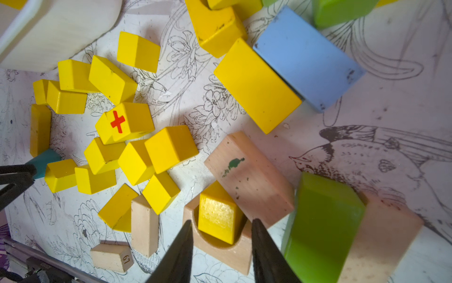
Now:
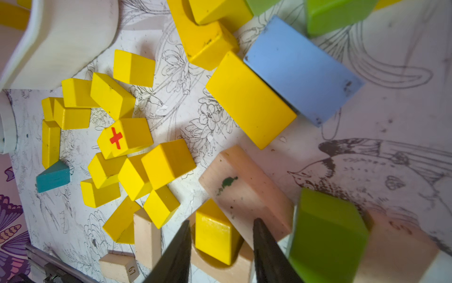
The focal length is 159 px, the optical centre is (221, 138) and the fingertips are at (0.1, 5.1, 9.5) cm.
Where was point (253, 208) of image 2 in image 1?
[258, 187]
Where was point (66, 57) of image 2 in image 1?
[64, 36]
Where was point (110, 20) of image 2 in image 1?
[114, 1]
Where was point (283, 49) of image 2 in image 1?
[292, 39]
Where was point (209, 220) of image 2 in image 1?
[213, 201]
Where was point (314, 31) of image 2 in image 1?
[321, 23]
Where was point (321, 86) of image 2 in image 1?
[326, 74]
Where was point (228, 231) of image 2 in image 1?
[231, 211]
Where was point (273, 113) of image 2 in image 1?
[280, 99]
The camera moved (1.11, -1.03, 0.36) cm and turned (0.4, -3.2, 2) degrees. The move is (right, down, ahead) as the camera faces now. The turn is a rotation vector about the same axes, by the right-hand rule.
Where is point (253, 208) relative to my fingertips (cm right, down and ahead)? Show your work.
Same point in image 1: (258, 187)
Lens distortion: small, but non-square pixels can throw off triangulation
Depth by eye: about 9.7 cm
Right of the camera: about 1.9 cm
Down from the camera: about 3.9 cm
Offset = (right, down, depth) - fingertips = (1.9, 3.9, 9.7) - (0.1, 5.1, 9.5) = (1.8, -1.2, 0.2) cm
If I closed now, would that point be between the fingertips? maybe
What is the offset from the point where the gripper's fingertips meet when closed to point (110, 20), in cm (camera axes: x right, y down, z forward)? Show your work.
Same point in image 1: (114, 1)
Lens distortion: small
With the camera's turn undone = (114, 1) rotated by (-0.4, 3.2, -2) degrees = (123, 11)
Parallax in x = 123 - 110 = 13 px
Pixels from centre = 123 - 221 = -98 px
Depth = (focal length * move right - pixels from centre * move ahead) / parallax = (159 * 1.11 - (-98) * 0.36) / 13 = (176.49 - (-35.28)) / 13 = 211.77 / 13 = 16.3 cm
Right of the camera: about -11.5 cm
Down from the camera: about -11.3 cm
Offset = (right, down, depth) - fingertips = (-11.5, -11.3, 16.3) - (0.1, 5.1, 9.5) = (-11.6, -16.4, 6.8) cm
If I closed now, would that point be between the fingertips? no
